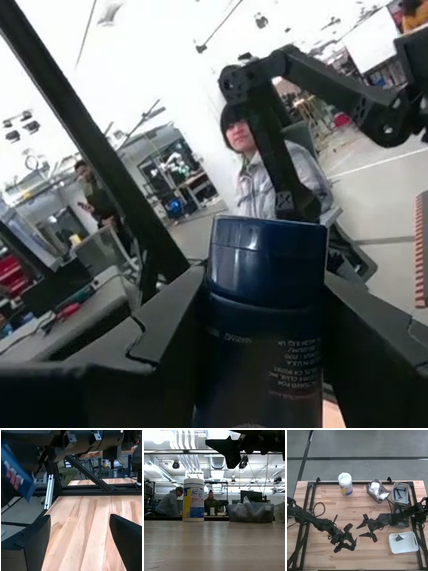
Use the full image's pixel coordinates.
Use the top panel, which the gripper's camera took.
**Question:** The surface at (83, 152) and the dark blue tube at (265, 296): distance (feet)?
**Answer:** Close to 1.6 feet.

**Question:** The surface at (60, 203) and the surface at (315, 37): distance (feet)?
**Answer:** Close to 10.6 feet.

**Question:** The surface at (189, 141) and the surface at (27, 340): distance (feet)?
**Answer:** Close to 11.6 feet.

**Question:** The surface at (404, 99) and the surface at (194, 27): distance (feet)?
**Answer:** Close to 13.4 feet.

